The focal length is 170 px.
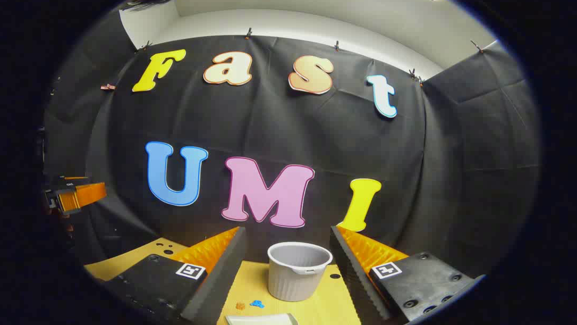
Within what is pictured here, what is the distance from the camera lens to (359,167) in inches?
27.12

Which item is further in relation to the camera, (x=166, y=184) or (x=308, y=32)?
(x=308, y=32)

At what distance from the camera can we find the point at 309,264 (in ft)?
1.84

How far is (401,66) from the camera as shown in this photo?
817 millimetres

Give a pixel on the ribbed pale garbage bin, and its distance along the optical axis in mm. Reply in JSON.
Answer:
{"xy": [298, 272], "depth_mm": 389}

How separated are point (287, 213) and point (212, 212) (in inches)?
12.68

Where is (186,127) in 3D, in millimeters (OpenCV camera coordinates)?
(-438, -165, 620)

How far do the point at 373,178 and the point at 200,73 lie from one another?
3.219ft

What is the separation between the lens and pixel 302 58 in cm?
69.5

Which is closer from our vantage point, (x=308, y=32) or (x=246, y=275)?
(x=246, y=275)

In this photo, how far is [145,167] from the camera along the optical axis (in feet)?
1.80

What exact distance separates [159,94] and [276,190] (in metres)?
0.75

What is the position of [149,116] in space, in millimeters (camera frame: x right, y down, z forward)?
(-631, -227, 548)

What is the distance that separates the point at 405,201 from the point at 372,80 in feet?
2.43

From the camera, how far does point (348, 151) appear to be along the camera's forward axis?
26.81 inches

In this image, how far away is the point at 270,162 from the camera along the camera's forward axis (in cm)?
66.6

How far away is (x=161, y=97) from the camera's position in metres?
0.58
